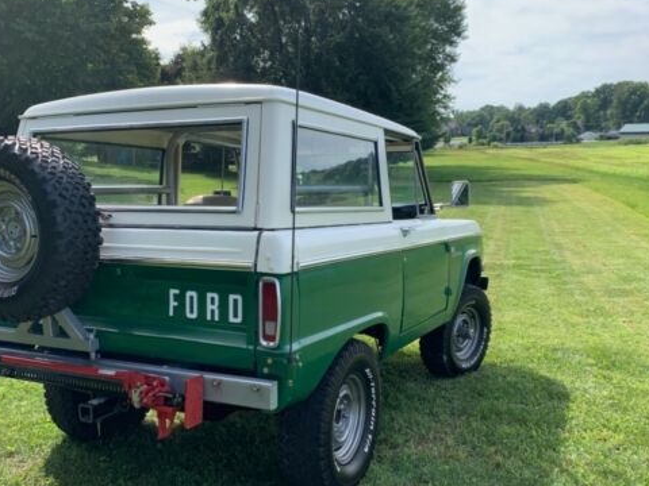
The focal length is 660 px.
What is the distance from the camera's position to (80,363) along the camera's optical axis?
10.9 feet

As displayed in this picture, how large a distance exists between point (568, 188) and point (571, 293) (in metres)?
24.9

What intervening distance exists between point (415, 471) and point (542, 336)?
11.7 feet

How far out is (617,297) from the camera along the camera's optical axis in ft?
29.7

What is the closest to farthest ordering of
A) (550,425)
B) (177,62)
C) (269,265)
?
(269,265) → (550,425) → (177,62)

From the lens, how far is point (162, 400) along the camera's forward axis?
10.2 ft

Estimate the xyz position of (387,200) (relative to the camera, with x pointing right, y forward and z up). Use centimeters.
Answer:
(42, 439, 28)

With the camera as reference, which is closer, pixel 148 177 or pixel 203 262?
pixel 203 262

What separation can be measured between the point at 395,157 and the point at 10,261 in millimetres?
2638

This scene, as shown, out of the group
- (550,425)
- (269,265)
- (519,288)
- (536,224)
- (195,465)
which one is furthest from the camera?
(536,224)

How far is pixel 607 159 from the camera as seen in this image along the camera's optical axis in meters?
61.0

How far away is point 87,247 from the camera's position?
3.13 metres

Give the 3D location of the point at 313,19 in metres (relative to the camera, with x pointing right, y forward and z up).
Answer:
(-0.56, 31.71, 10.82)

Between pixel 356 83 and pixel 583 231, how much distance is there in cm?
1723

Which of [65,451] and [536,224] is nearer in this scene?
[65,451]

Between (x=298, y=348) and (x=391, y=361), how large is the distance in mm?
3081

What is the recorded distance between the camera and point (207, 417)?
3535 mm

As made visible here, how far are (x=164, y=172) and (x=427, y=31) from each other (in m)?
40.0

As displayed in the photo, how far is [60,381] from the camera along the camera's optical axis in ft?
10.9

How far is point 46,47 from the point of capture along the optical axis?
28.4 metres

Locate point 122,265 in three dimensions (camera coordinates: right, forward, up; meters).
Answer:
(-1.03, 3.33, -0.11)

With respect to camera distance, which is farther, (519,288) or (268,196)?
(519,288)

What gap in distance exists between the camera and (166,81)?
143 ft
